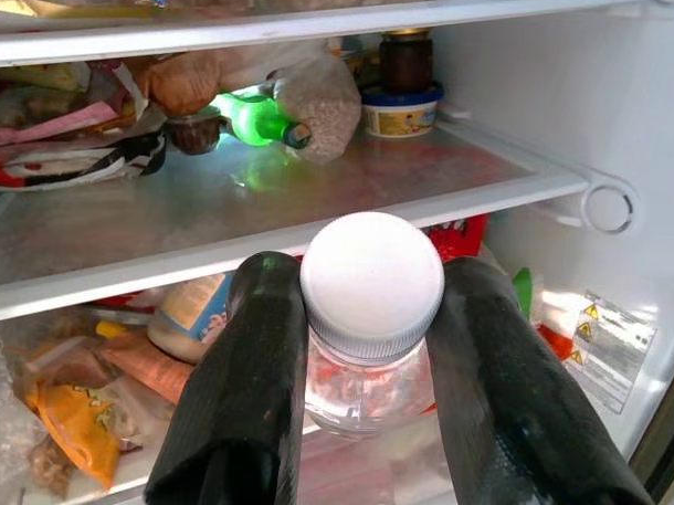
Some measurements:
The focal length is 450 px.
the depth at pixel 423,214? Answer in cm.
37.6
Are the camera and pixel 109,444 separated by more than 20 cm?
yes
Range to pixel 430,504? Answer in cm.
61.2
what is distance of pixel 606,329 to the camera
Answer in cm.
43.8
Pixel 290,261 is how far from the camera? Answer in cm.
10.1
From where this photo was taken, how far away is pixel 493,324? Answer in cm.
7.4
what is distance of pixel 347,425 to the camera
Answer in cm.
12.9
